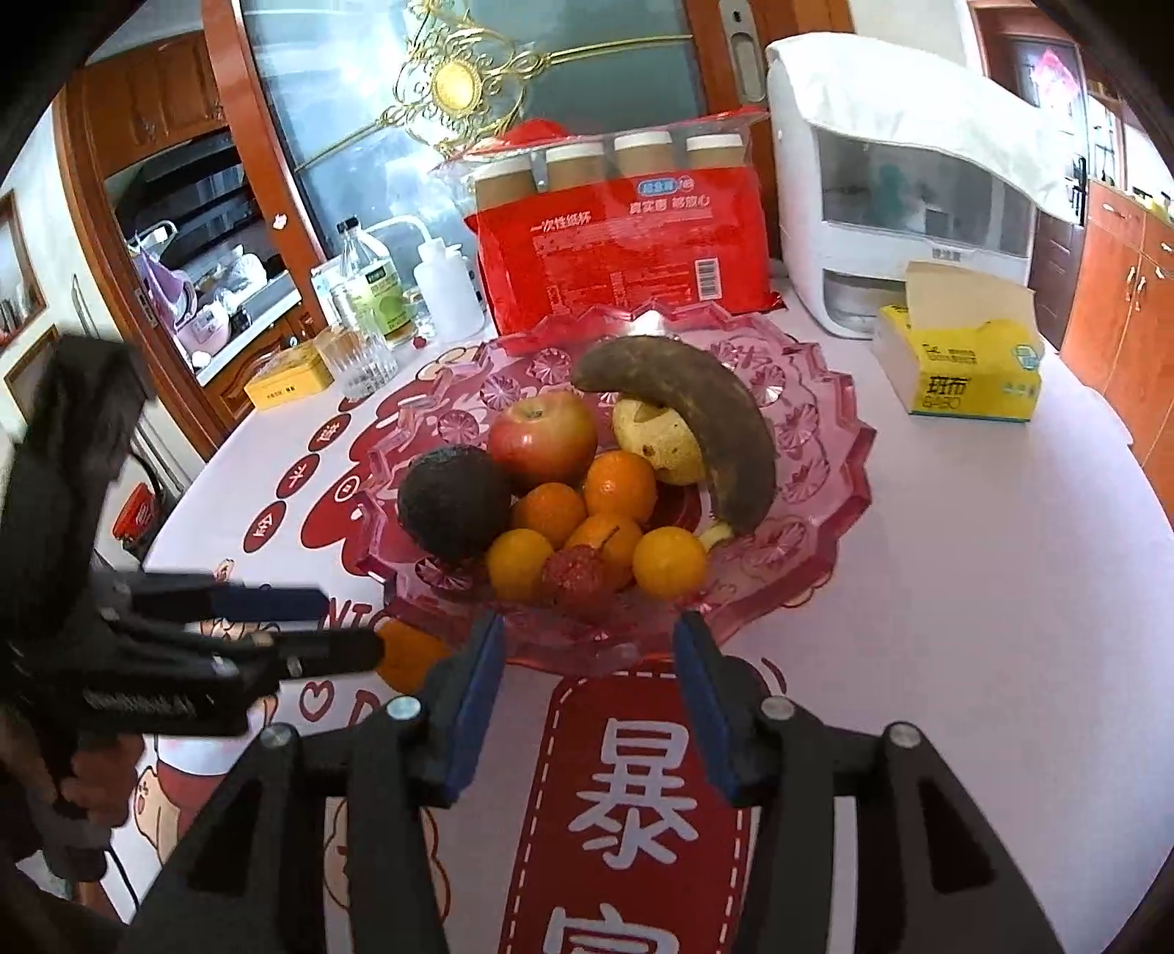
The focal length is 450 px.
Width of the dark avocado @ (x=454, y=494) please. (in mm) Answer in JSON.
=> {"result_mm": 53}
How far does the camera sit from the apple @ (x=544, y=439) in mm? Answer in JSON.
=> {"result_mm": 245}
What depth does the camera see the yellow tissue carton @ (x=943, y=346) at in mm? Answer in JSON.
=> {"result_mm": 236}
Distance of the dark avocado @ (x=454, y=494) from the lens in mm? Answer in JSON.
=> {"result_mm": 190}
